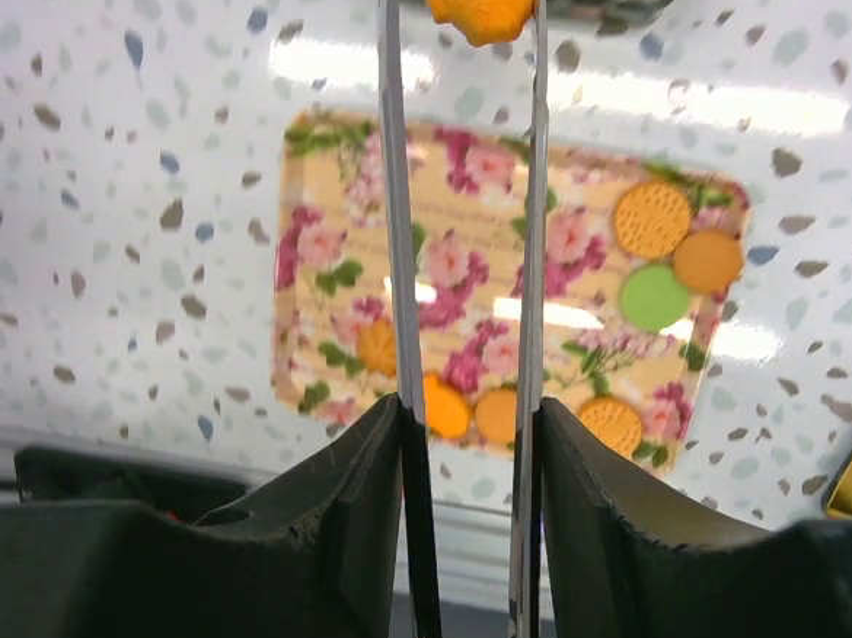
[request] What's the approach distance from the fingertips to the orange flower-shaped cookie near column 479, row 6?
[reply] 80 millimetres.
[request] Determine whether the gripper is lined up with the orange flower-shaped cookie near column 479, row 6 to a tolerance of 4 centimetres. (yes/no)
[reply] No.
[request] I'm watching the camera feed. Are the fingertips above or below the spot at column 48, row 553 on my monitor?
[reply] Above.
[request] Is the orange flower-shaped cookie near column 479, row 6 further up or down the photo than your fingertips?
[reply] Up.
